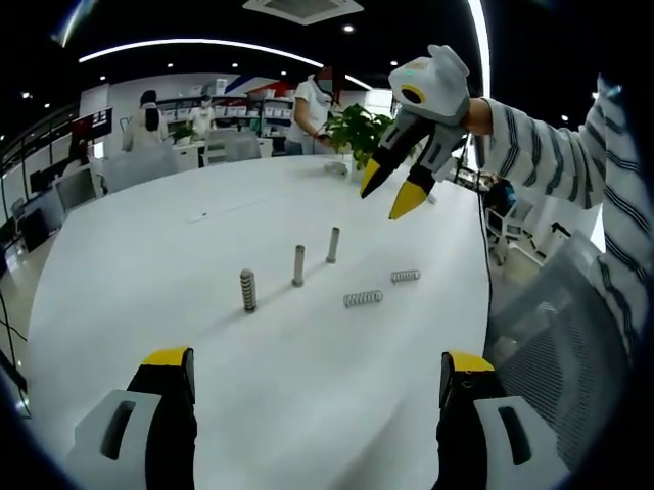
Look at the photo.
Is the surface at (137, 278) more than 450 millimetres from where the picture was taken?
no
I want to know how far the surface at (222, 205) is from the camera. In millimeters, please.
About 503 millimetres.
which one is more distant the surface at (294, 370) or the surface at (269, 300)
the surface at (269, 300)
how far away is the surface at (233, 84) from the camera in this shot
In millimeters, please.
Approximately 4295 millimetres.
Could you work out the distance between the surface at (375, 186) and the surface at (233, 84) (millimeters)?
The distance is about 6716 millimetres.
How much distance separates the camera from the surface at (375, 186) (millimeters)?
It's roughly 249 millimetres from the lens.
Based on this photo, what's the distance between the surface at (137, 278) and the surface at (294, 370) (millimeters)?
Roughly 281 millimetres in a straight line.
